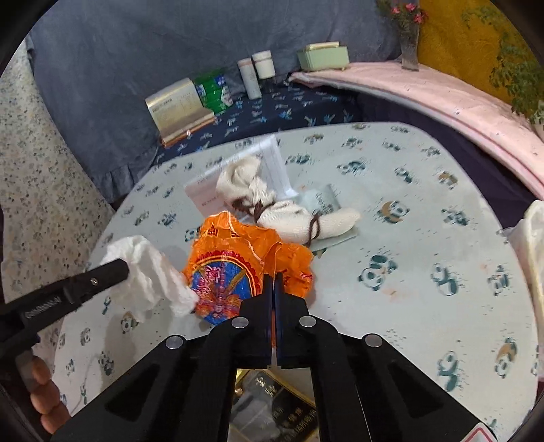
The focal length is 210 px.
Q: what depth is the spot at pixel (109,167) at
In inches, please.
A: 26 inches
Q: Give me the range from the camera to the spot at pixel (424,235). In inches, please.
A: 7 inches
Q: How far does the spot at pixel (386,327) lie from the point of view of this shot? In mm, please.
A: 130 millimeters
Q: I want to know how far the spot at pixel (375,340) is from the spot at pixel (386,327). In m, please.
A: 0.09 meters
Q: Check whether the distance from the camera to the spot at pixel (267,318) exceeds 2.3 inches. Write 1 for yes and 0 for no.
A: 1
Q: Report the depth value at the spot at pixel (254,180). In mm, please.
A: 188 millimeters
